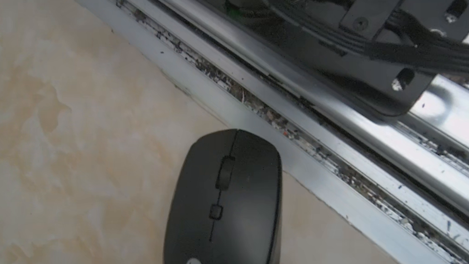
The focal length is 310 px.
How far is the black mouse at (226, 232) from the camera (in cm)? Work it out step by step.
True size ≈ 5.4 cm
Edges: (165, 228), (280, 236)
Apparent size = √((280 - 165)² + (236 - 228)²) = 115 px
Distance from the camera = focal length × true size / apparent size = 310 × 5.4 / 115 = 14.6 cm
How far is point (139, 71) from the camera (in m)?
0.210
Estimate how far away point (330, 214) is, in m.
0.155
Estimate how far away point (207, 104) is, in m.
0.190
